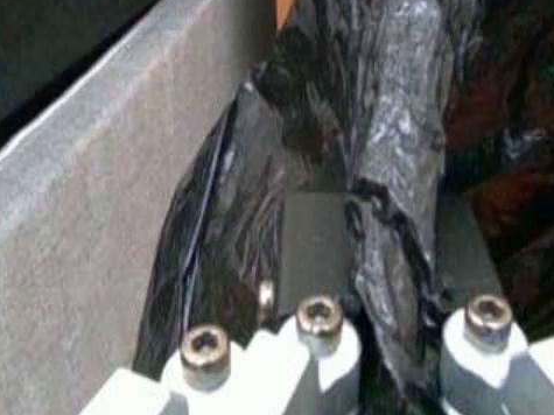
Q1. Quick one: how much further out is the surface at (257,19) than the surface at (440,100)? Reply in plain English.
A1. by 56.7 cm

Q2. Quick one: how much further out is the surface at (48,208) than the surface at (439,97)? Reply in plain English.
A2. by 26.8 cm

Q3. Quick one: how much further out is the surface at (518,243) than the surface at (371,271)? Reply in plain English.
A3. by 10.8 cm

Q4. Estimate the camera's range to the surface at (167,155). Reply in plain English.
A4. I'd estimate 51.7 cm.

